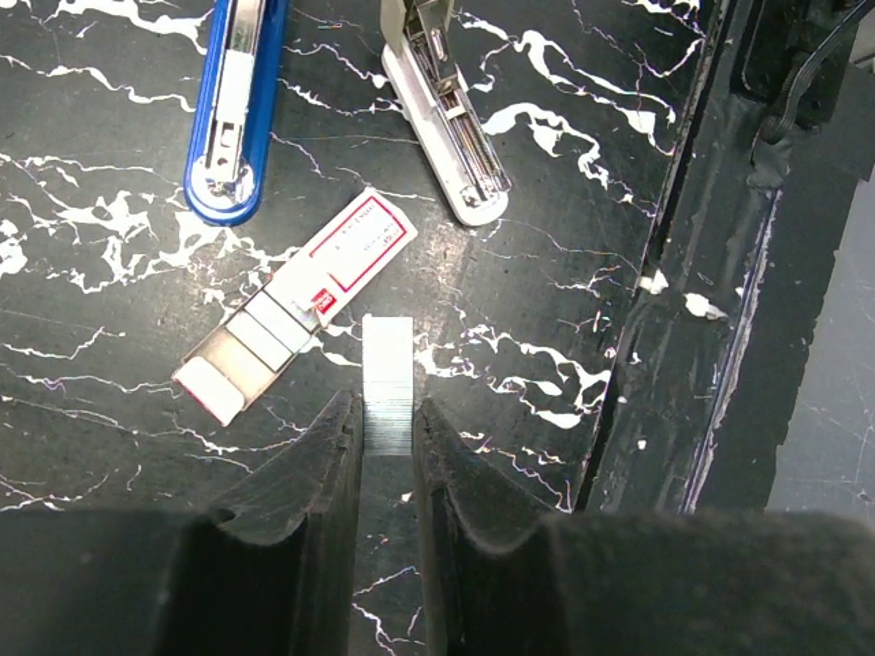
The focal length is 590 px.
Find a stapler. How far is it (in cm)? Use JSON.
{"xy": [242, 60], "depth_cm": 26.5}
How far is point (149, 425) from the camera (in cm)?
28.7
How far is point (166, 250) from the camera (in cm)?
28.7
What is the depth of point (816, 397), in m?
0.372
